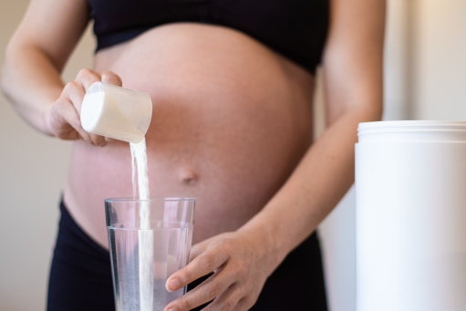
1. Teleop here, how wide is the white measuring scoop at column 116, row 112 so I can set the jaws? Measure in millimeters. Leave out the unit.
48
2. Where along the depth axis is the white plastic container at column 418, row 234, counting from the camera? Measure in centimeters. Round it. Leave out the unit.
97
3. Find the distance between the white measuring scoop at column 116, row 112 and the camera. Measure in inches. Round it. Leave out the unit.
38
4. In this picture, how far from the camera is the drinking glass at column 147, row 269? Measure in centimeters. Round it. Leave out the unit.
95
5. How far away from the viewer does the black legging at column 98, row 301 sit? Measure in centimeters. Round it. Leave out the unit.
127
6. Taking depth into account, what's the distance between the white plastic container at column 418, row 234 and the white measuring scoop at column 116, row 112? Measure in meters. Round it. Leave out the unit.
0.31
